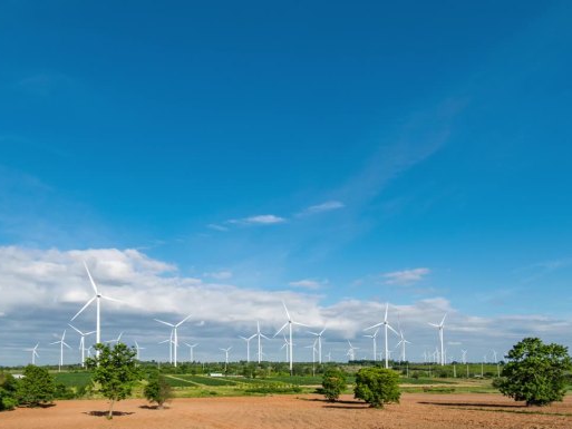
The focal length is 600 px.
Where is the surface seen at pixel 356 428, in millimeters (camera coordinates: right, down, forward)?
(7421, 22794, 63913)

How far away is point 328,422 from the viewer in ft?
232

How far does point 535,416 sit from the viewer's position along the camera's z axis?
7662 centimetres

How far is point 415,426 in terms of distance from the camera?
65.6m

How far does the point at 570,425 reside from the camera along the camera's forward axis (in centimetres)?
6513

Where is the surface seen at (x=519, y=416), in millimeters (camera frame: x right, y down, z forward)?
(29378, 25571, 76915)

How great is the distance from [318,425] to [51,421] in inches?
1380

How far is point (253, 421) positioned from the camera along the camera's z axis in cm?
7300

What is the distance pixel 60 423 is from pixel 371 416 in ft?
130

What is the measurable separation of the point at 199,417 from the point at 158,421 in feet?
23.7

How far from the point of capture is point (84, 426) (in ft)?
228

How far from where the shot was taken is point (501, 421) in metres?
69.5

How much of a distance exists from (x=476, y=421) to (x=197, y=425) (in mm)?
32447

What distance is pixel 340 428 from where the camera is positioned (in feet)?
210

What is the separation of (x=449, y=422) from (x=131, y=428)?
36477mm

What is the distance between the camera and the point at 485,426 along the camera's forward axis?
65.2 meters

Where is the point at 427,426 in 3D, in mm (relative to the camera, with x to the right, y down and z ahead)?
(15434, 23223, 66129)
